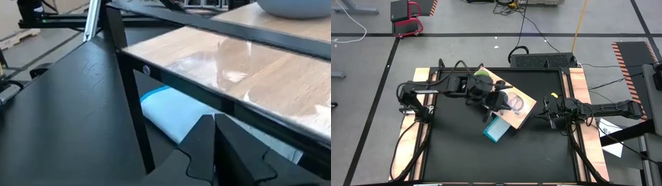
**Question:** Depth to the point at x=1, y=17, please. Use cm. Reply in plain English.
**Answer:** I'd estimate 279.7cm.

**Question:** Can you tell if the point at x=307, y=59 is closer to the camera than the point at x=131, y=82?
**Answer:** Yes.

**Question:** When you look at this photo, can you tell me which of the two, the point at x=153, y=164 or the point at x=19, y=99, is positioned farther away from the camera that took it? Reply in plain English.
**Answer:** The point at x=19, y=99 is deeper.

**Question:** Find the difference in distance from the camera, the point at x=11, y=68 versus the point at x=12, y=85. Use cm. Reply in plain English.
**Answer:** Just about 215.0cm.

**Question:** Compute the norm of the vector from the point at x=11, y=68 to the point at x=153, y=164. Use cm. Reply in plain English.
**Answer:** Best guess: 276.1cm.

